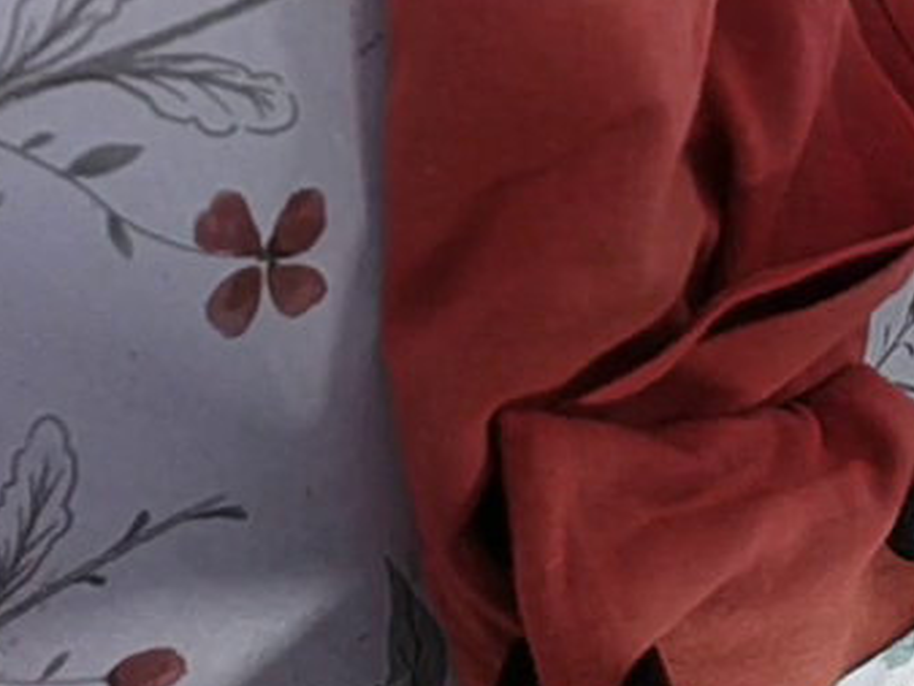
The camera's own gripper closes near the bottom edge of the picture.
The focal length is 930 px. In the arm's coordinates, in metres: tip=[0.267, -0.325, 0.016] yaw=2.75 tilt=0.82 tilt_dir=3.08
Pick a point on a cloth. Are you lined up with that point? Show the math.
Cloth: pixel (687, 101)
Going straight down, the gripper lands at: (485, 617)
Offset right in the image ≈ 0.015 m
Offset up in the image ≈ 0.061 m
Image right, in the arm's axes = (cos(yaw), sin(yaw)) = (cos(2.75), sin(2.75)) = (-0.924, 0.382)
Image up, in the arm's axes = (-sin(yaw), cos(yaw)) = (-0.382, -0.924)
Move = offset right * image right + offset up * image up = 0.015 * (-0.924, 0.382) + 0.061 * (-0.382, -0.924) = (-0.037, -0.051) m
Goal = tip + move = (0.267, -0.325) + (-0.037, -0.051) = (0.230, -0.376) m
Distance to move = sqrt((-0.037)^2 + (-0.051)^2) = 0.063 m
Lined up (within 0.02 m)? 0.063 >= 0.02, so no
